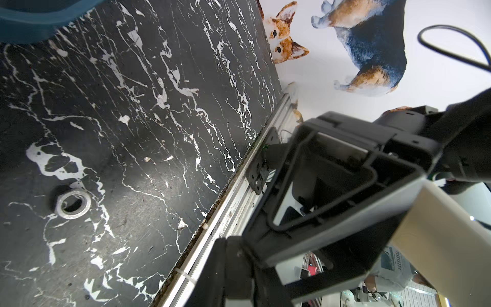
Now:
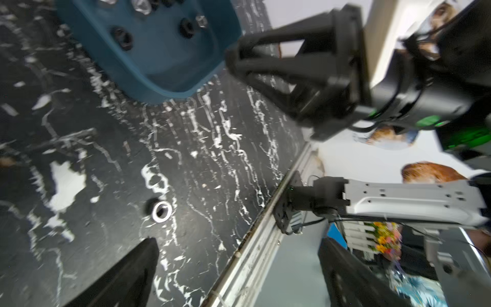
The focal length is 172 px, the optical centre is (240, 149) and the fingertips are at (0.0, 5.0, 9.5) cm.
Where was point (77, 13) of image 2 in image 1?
out of view
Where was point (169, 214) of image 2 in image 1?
[89, 205]
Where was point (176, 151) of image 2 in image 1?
[90, 117]
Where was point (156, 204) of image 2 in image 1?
[62, 196]
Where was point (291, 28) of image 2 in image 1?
out of view
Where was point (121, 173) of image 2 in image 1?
out of view
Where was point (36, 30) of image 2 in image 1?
out of view
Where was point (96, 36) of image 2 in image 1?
out of view
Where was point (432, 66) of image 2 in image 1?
out of view
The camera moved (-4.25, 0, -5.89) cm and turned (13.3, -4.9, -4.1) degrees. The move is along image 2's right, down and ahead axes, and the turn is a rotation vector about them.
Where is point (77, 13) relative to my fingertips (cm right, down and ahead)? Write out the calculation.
Match in image 1: out of view, so can't triangulate
Estimated depth ~ 14.2 cm
Right of the camera ~ -13.5 cm
Down from the camera ~ -10.6 cm
Offset = (right, down, depth) - fingertips = (-13.5, -10.6, 14.2) - (0.0, 5.0, 9.5) = (-13.5, -15.6, 4.7) cm
Between the fingers? no
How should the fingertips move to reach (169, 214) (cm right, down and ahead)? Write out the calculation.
Match in image 1: (89, 205)
Lens distortion: small
With the camera's turn undone = (89, 205) rotated by (-13.3, 4.9, 4.1) degrees = (95, 236)
Disparity in x = 95 - 169 = -74 px
Pixels from centre = 95 - 240 = -145 px
Depth = (focal length * move right - pixels from centre * move ahead) / disparity = (172 * (-4.25) - (-145) * (-5.89)) / (-74) = (-731 - 854.05) / (-74) = -1585.05 / (-74) = 21.4 cm
Right of the camera ~ -8.8 cm
Down from the camera ~ 7.5 cm
Offset = (right, down, depth) - fingertips = (-8.8, 7.5, 21.4) - (0.0, 5.0, 9.5) = (-8.8, 2.5, 11.9) cm
Between the fingers? no
